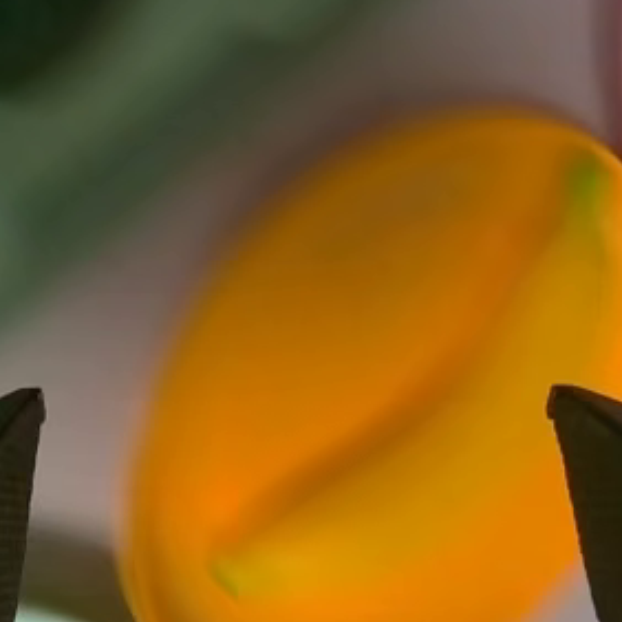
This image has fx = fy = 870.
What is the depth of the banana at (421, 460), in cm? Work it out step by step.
True size ≈ 14.0 cm
Edges: (297, 591), (608, 266)
Size in pixels = √((608 - 297)² + (591 - 266)²) = 450 px
Depth = focal length × true size / size in pixels = 870 × 14.0 / 450 = 27.1 cm
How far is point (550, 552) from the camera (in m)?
0.313
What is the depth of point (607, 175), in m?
0.252
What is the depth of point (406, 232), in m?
0.233
